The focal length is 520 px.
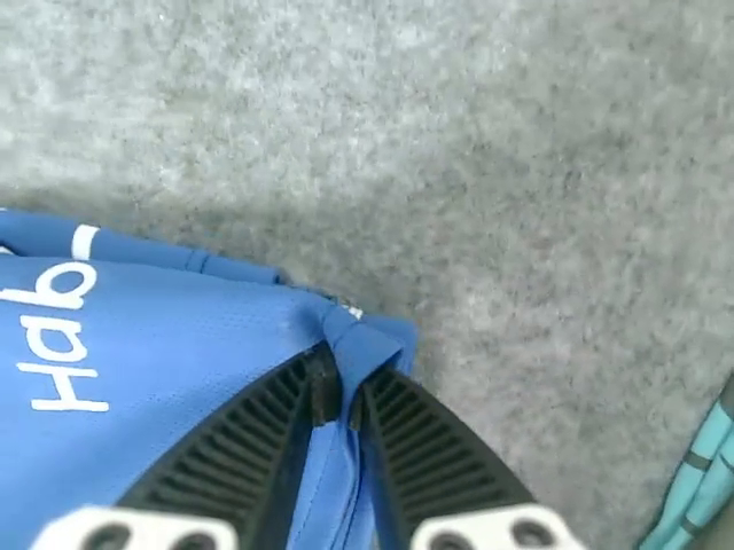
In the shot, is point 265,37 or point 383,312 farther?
point 383,312

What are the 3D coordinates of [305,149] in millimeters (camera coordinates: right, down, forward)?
(-21, -36, 148)

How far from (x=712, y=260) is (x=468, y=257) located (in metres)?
0.07

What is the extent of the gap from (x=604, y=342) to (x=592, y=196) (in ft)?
0.15

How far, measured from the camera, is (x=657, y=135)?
0.487 feet

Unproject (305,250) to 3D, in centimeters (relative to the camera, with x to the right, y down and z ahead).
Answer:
(-2.2, -0.8, 15.6)

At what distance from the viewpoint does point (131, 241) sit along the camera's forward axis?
0.14m

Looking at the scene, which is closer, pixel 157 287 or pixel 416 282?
pixel 157 287

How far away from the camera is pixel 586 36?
0.464 feet

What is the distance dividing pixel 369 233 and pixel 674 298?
3.82 inches

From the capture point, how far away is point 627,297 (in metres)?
0.16

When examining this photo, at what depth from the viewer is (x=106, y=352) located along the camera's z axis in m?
0.13

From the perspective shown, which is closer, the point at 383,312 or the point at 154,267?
the point at 154,267

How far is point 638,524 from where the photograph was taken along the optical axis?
0.605 ft

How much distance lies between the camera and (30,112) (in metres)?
0.14

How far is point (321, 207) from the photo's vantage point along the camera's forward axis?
152 mm

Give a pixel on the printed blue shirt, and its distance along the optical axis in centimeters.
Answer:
[162,367], 13.1 centimeters

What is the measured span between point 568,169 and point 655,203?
0.094 ft
